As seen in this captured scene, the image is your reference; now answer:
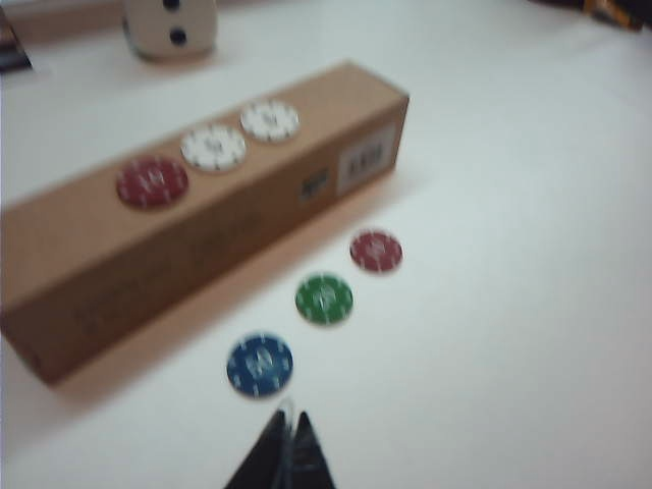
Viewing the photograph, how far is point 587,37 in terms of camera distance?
590 mm

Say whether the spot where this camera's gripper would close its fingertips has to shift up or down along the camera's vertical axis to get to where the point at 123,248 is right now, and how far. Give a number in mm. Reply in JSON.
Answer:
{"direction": "up", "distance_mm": 37}

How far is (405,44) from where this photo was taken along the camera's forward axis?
1.756ft

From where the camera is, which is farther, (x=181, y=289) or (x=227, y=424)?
(x=181, y=289)

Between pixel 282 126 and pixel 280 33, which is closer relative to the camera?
pixel 282 126

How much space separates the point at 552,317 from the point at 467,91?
27.0 cm

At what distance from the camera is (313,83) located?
0.347 metres

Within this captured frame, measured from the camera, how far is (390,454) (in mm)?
250

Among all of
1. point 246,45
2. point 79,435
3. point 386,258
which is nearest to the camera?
point 79,435

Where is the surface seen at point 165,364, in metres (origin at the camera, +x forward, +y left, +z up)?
(0.271, 0.099, -0.069)

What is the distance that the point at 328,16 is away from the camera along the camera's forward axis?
1.837 feet

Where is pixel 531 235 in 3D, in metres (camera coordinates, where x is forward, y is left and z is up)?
(0.362, -0.153, 0.008)

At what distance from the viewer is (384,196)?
1.232 ft

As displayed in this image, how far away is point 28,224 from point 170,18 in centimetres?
28.1

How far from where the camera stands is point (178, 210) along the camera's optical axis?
25.8 cm

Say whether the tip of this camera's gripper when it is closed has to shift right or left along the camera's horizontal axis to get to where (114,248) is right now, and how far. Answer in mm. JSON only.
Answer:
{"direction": "left", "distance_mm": 103}

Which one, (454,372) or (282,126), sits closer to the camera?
(454,372)

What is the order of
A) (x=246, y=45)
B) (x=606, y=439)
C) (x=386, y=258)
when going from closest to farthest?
(x=606, y=439)
(x=386, y=258)
(x=246, y=45)

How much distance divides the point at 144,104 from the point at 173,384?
0.274m

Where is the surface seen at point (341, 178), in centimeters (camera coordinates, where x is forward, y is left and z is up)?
(34.6, -0.5, 5.0)

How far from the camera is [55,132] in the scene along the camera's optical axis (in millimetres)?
388

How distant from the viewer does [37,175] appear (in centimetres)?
35.6

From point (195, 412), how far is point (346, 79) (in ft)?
0.835

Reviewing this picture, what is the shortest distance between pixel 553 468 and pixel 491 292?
4.47 inches

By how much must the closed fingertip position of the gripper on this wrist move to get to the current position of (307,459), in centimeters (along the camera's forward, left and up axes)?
(-1.4, -0.4, 0.0)

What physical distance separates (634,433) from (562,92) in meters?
0.366

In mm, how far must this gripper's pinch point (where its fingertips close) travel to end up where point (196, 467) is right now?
174
